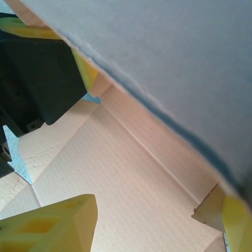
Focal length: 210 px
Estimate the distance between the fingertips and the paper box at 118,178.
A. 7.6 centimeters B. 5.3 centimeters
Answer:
A. 7.6 centimeters
